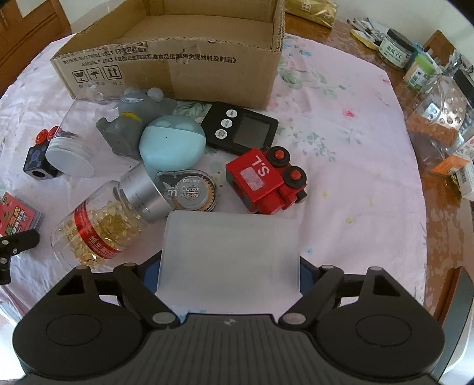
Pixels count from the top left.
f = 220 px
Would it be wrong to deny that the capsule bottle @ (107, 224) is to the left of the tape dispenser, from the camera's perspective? yes
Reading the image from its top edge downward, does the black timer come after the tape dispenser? no
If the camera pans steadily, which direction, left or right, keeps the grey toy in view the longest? left
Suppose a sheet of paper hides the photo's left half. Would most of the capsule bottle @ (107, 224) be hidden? yes
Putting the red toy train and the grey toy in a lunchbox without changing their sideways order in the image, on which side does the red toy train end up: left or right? right
